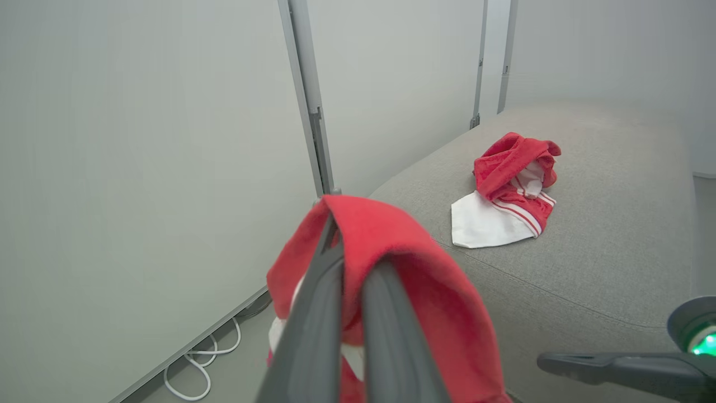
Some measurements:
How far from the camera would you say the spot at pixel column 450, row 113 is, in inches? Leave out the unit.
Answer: 50.4
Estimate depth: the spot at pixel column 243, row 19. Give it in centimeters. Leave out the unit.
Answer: 54.4
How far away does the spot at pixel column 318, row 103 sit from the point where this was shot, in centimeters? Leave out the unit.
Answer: 73.3
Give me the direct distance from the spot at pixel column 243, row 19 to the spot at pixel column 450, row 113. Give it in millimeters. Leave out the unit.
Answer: 992
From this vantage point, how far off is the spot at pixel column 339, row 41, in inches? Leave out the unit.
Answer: 28.5
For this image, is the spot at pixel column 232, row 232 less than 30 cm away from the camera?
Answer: no
